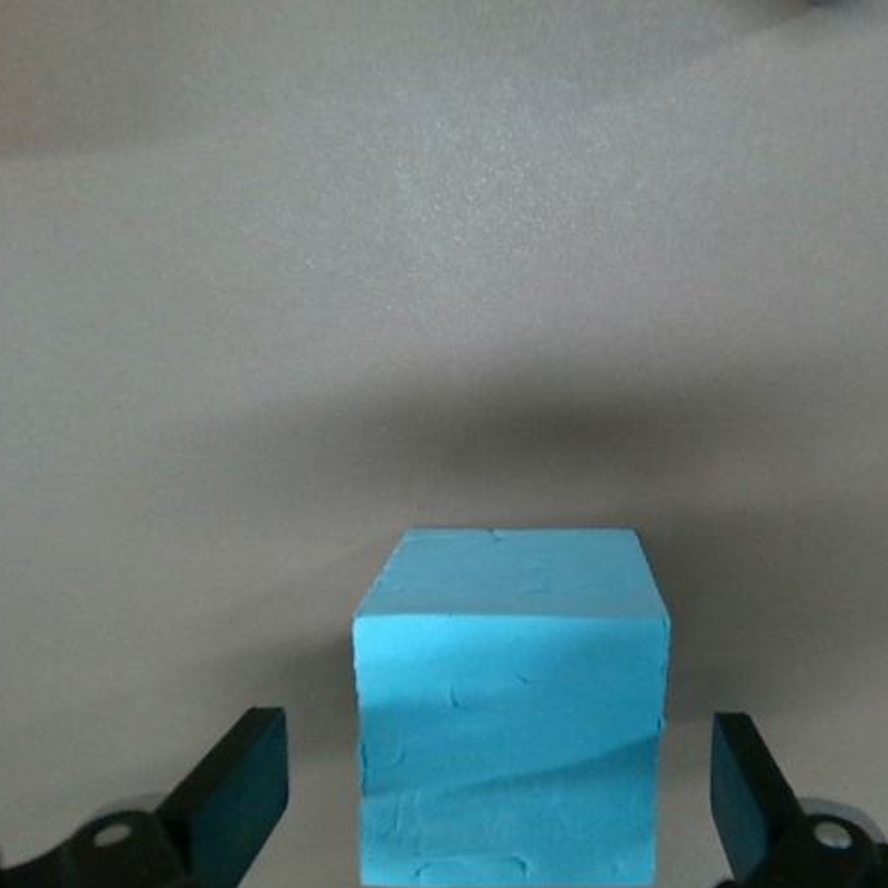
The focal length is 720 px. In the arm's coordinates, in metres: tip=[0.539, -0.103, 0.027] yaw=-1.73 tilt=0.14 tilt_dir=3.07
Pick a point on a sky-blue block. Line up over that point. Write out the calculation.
Sky-blue block: at (514, 646)
Spot straight below the gripper: (502, 727)
Gap right in the picture ≈ 0.004 m
Gap up in the picture ≈ 0.032 m
Picture right, in the arm's axes = (cos(yaw), sin(yaw)) = (cos(-1.73), sin(-1.73)) = (-0.159, -0.987)
Picture up, in the arm's axes = (-sin(yaw), cos(yaw)) = (0.987, -0.159)
Move = gap right × picture right + gap up × picture up = 0.004 × (-0.159, -0.987) + 0.032 × (0.987, -0.159) = (0.031, -0.009) m
New position = tip + move = (0.539, -0.103) + (0.031, -0.009) = (0.570, -0.112) m
Distance to move = √(0.031² + (-0.009)²) = 0.032 m
Lined up before the move (within 0.02 m)? 0.032 ≥ 0.02, so no
